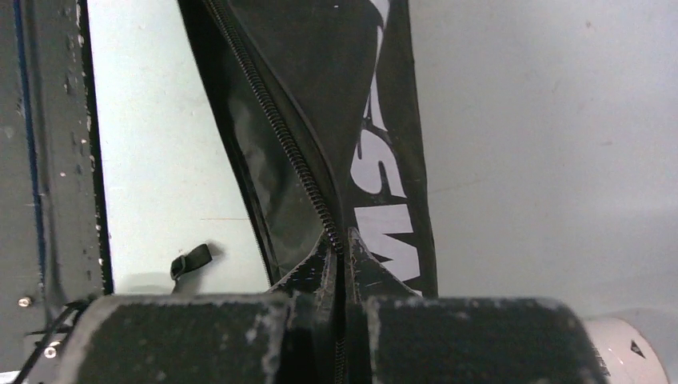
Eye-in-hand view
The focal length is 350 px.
> Along the camera's viewing axis, how much farther is the point at (436,169) than the point at (504,362)? I need it in centimetres.
27.9 cm
> Measure the point at (592,254) to the point at (579,185), straight line. I need it in centimetres.
6.3 cm
> Does the point at (532,92) fall at a range of less than 40 cm from the camera?
yes
> What's the camera's distance to the point at (579,185)? I need it in centimetres.
30.2 cm
> I want to know how far the point at (532,92) is from the point at (177,37). I need it in centimetres.
32.7 cm
> Quick check: how far is the point at (504,362) from the point at (436,169)? I need it in centimetres.
29.0 cm
